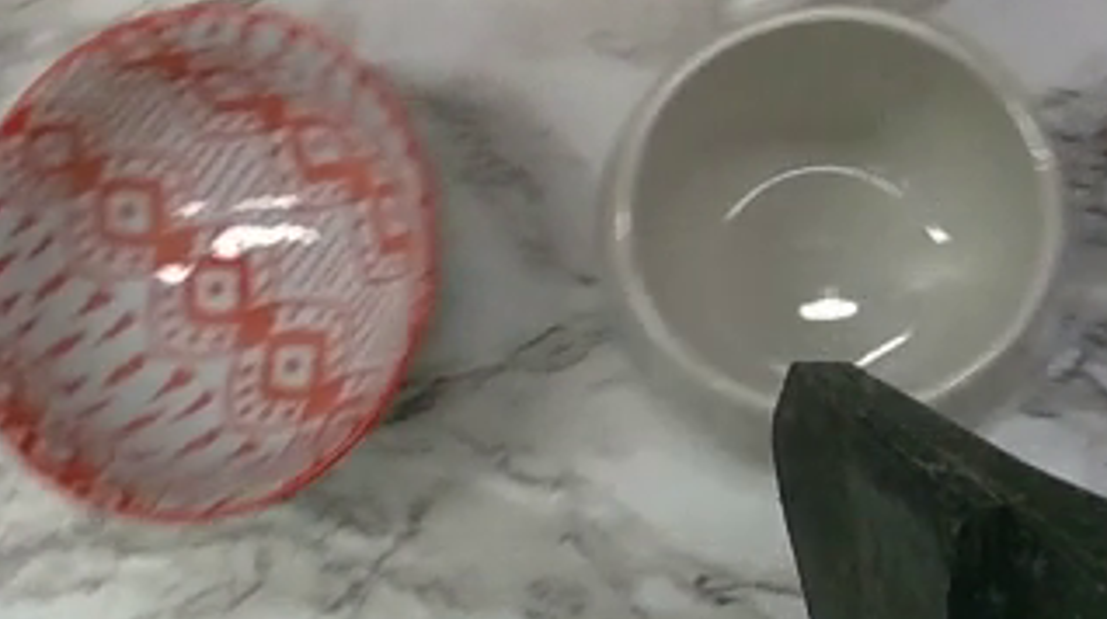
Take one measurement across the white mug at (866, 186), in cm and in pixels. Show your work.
Real size: about 7.8 cm
Edges: (635, 115), (1061, 247)
Apparent size = sqrt((1061 - 635)^2 + (247 - 115)^2) = 446 px
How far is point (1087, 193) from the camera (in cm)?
31.8
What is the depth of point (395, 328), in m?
0.319
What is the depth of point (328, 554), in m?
0.345
